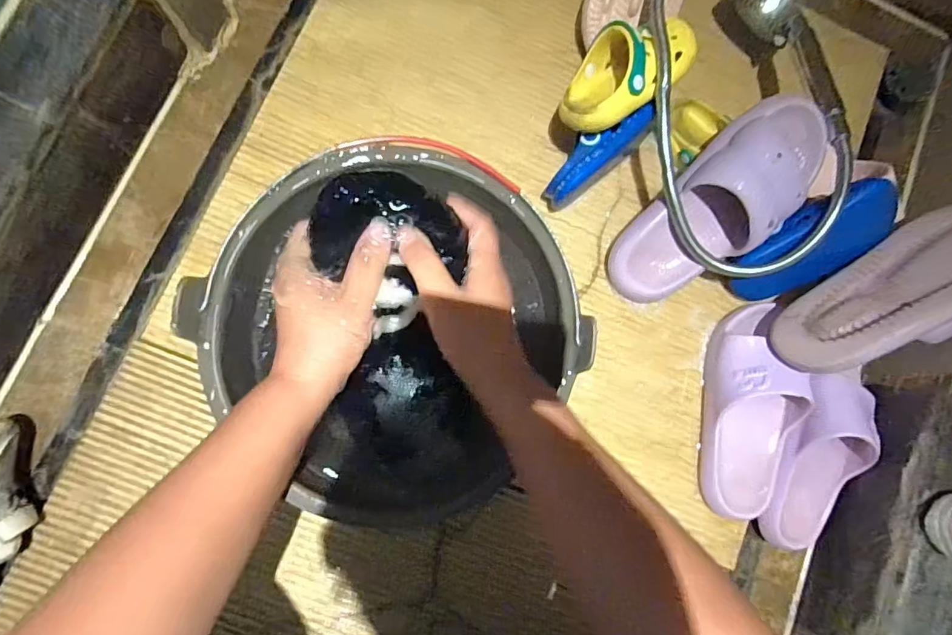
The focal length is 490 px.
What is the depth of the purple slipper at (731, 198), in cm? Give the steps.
Edge pixels: (629, 300), (819, 110)
True size across the line of sight ≈ 28.7 cm
Size in pixels = √((819 − 629)² + (300 − 110)²) = 269 px
Distance from the camera = focal length × true size / size in pixels = 490 × 28.7 / 269 = 52.3 cm
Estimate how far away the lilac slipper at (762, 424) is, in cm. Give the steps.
Edge pixels: (759, 301), (747, 522)
True size across the line of sight ≈ 24.6 cm
Size in pixels = √((759 − 747)² + (522 − 301)²) = 221 px
Distance from the camera = focal length × true size / size in pixels = 490 × 24.6 / 221 = 54.5 cm
